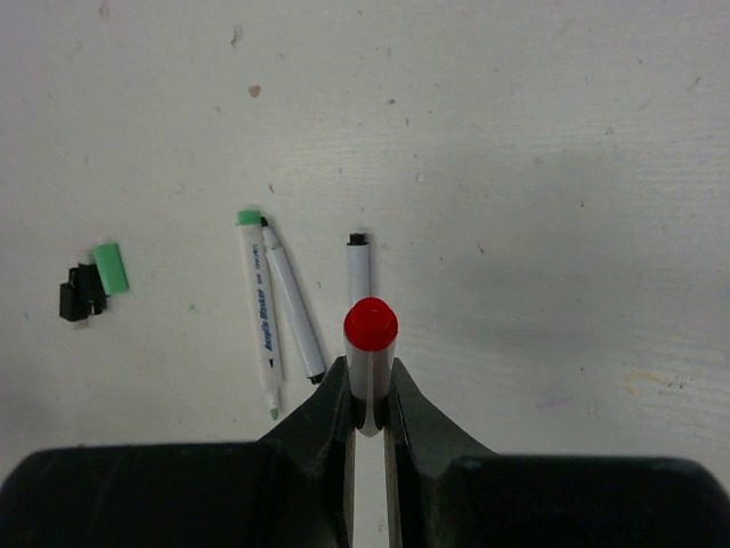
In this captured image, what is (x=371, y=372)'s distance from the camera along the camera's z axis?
10.2 centimetres

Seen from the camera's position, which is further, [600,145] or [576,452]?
[576,452]

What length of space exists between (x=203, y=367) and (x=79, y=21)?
208 millimetres

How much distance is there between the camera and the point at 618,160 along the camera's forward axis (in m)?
0.166

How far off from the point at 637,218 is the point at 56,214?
1.074 feet

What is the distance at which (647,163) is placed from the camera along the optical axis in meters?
0.162

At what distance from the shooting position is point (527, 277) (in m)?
0.186

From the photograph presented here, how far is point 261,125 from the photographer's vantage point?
0.717ft

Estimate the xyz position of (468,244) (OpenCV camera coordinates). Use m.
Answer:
(0.040, -0.015, 0.192)

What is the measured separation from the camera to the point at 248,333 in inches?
9.68

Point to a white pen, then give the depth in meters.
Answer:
(367, 386), 0.107 meters

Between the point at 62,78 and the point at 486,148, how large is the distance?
25.3 centimetres

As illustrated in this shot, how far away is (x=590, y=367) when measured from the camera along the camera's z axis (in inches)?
7.20

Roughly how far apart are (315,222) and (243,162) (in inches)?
1.96

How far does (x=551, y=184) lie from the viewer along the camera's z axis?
17.6 cm

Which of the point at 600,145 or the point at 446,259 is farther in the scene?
the point at 446,259

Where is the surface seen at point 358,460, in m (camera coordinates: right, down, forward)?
(-0.008, 0.094, 0.234)

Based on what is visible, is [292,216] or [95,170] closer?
[292,216]
